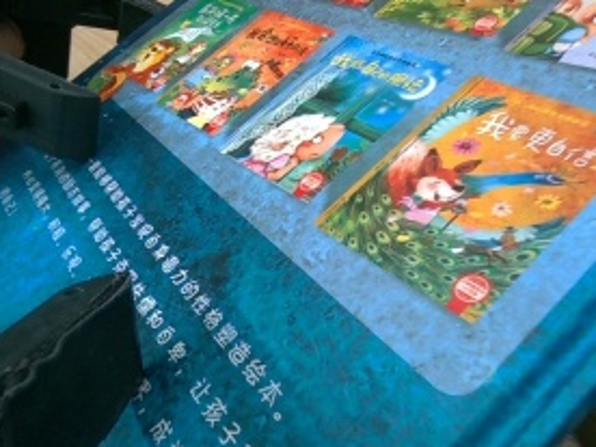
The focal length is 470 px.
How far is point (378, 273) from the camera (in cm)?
8.9
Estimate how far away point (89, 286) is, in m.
0.080
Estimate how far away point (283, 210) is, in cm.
10.8
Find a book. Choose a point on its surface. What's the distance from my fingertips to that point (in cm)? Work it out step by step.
Where the fingertips would meet: pixel (361, 294), depth ≈ 11.2 cm
Book: pixel (312, 132), depth ≈ 12.0 cm
Ahead = object depth - fingertip depth = 12.0 - 11.2 = 0.8 cm
Right of the fingertips ≈ -1.2 cm
Down from the fingertips ≈ -4.1 cm
Total distance = sqrt(ahead^2 + right^2 + down^2) = sqrt(0.8^2 + (-1.2)^2 + (-4.1)^2) = 4.3 cm
